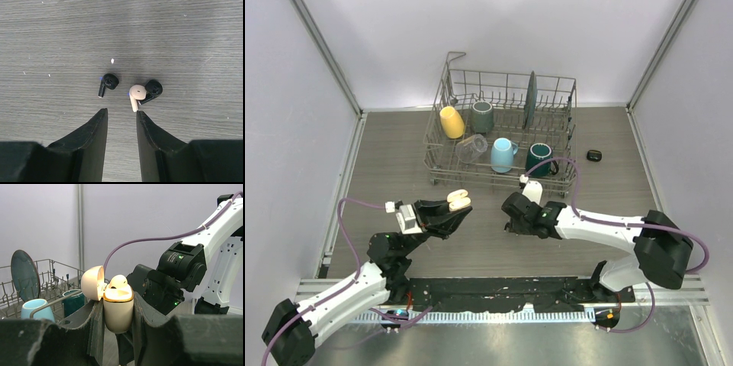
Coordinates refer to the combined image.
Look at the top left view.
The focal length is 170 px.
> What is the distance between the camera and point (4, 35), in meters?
Point (4, 35) sits about 0.200 m away.
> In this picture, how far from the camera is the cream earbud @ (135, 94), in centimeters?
Somewhere near 17.3 cm.
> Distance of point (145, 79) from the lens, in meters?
0.178 m.
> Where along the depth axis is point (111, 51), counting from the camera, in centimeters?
Roughly 17.8 cm.
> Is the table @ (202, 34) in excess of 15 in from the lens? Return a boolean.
False
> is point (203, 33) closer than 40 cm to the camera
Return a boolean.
True
